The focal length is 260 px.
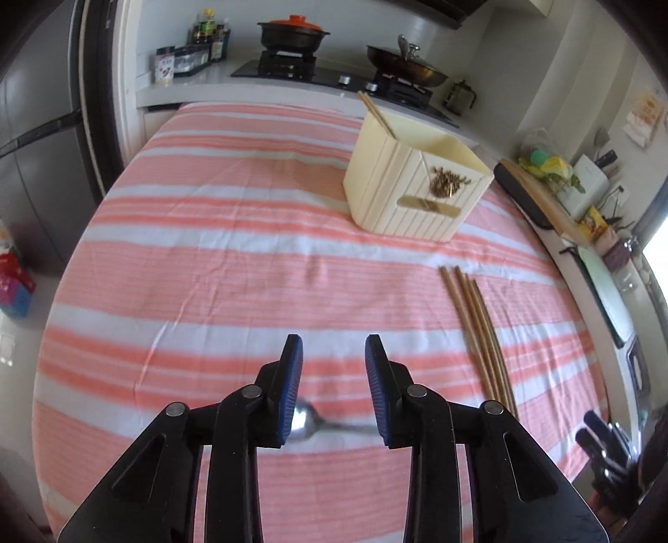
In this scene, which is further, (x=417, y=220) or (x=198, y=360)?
(x=417, y=220)

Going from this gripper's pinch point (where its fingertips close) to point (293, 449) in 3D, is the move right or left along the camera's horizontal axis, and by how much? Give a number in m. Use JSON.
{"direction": "left", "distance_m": 0.028}

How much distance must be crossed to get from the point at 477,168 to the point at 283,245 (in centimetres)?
28.2

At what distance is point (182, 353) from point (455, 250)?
368mm

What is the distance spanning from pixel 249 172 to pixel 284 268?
0.176 meters

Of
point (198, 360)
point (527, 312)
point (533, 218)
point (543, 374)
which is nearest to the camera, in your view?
point (198, 360)

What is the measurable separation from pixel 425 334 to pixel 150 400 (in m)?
0.263

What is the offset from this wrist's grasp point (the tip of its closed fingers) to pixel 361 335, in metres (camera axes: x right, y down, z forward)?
(0.028, 0.020, 0.105)

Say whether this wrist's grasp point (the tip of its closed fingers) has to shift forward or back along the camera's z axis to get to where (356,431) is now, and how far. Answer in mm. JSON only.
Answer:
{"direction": "forward", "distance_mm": 50}

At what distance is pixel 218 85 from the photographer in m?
0.460

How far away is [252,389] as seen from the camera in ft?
0.253

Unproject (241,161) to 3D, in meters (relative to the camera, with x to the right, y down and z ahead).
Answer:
(-0.138, -0.176, 0.350)

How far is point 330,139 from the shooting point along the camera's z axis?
1.520 ft

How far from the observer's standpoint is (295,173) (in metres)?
0.358

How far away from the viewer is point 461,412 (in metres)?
0.070

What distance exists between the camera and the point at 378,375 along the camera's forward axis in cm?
8.9

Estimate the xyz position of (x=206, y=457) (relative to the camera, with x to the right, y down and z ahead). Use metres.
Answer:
(-0.092, 0.132, 0.137)

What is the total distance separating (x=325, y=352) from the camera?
21.6cm

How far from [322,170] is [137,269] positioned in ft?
0.981

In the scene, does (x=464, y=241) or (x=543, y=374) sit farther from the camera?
(x=464, y=241)

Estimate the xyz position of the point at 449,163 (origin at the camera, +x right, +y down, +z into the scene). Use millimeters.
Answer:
(129, -123, 242)

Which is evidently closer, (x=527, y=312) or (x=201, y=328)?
(x=201, y=328)

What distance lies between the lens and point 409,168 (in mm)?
246

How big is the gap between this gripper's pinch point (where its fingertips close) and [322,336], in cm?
9.6

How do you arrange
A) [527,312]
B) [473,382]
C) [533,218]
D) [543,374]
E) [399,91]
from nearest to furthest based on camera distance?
[473,382] < [543,374] < [527,312] < [533,218] < [399,91]

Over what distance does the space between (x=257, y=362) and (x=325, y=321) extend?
7.3 cm

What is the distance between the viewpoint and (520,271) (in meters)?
0.380
